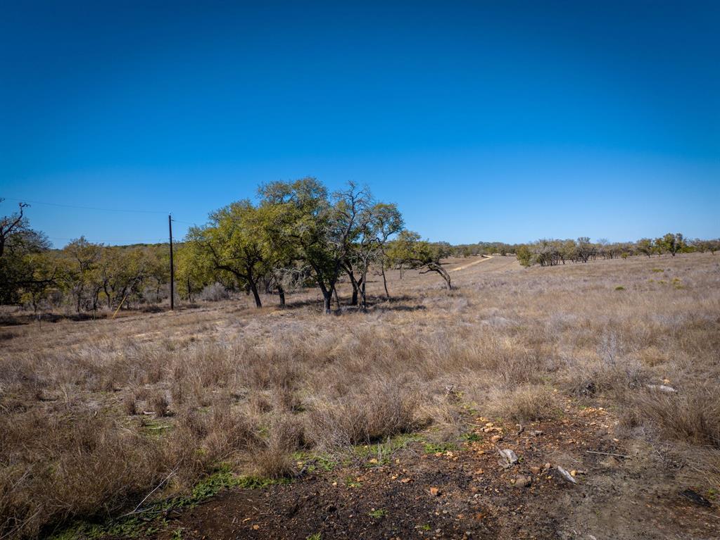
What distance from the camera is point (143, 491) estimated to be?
378cm

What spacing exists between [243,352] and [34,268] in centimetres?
3267

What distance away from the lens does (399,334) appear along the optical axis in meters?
12.9

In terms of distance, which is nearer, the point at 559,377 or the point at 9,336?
the point at 559,377

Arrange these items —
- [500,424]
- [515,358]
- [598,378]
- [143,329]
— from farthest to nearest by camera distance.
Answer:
[143,329] → [515,358] → [598,378] → [500,424]

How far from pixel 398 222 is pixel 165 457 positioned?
20.8 meters

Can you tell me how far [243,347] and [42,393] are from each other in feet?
16.3

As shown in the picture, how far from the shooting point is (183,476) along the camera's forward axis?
156 inches

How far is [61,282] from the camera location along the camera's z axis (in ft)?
104

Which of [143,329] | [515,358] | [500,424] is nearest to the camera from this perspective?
[500,424]

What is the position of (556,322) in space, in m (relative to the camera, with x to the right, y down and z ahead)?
(7.30, 1.97, 12.50)

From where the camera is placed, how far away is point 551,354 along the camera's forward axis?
8.70m

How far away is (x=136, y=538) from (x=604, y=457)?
209 inches

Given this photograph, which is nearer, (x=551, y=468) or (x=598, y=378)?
(x=551, y=468)

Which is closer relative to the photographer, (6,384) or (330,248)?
(6,384)

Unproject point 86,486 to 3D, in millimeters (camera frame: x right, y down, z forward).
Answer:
(-2862, 2264, 3508)

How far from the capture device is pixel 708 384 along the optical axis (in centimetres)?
589

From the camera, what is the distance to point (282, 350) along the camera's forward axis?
10.3 metres

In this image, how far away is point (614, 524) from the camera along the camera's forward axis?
10.2 ft

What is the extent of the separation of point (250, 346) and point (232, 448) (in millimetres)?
7244

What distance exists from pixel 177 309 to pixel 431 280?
37.3 meters

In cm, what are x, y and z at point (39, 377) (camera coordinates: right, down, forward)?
(-822, 275, 859)

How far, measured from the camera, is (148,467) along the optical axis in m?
3.98
